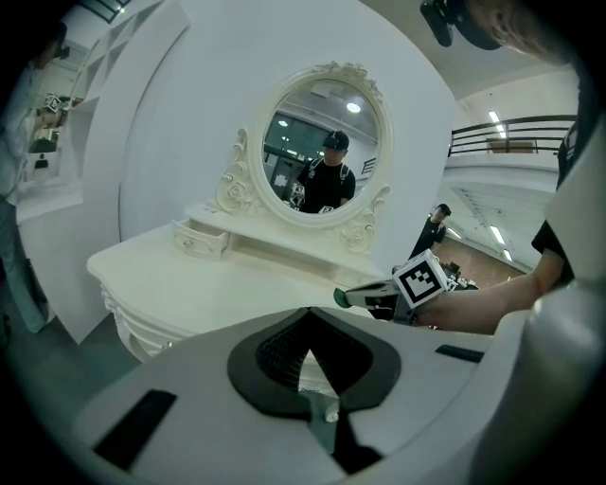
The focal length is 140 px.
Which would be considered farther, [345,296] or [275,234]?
[275,234]

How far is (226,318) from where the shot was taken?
0.234 meters

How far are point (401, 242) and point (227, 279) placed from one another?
0.749 m

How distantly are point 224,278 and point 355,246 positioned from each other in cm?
49.8

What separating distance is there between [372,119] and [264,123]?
0.433 metres

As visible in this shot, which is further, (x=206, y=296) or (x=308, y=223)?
(x=308, y=223)

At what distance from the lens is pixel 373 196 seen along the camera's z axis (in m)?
0.527

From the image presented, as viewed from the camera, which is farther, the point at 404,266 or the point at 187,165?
the point at 187,165

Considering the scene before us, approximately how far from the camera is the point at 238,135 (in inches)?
16.91

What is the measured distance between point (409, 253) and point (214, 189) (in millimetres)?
980

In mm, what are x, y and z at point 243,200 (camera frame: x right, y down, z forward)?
(-228, -151, 506)

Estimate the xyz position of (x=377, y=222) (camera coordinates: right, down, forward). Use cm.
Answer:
(30.9, -7.8, 56.6)

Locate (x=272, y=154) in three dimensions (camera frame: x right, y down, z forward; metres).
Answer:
(-0.123, -0.327, 0.492)

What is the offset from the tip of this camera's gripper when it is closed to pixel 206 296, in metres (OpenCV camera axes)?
(-0.215, 0.067, 0.148)

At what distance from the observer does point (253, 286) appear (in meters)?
0.350

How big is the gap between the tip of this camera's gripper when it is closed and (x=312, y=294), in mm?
323

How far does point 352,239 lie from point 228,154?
0.592 meters

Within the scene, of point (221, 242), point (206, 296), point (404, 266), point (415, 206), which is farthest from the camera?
point (415, 206)

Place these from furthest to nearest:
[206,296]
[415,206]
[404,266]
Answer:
1. [415,206]
2. [206,296]
3. [404,266]

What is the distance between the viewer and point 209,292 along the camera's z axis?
272 mm

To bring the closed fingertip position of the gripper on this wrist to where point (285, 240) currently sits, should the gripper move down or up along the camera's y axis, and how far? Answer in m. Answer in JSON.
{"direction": "up", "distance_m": 0.054}

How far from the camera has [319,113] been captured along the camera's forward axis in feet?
1.478

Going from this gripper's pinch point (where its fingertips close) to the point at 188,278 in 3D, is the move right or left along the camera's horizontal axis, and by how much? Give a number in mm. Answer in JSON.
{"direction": "left", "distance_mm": 277}

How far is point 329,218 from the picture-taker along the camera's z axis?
0.549 m

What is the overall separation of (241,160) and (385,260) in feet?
2.510

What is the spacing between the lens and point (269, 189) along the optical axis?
498 mm

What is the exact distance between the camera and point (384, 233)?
595 millimetres
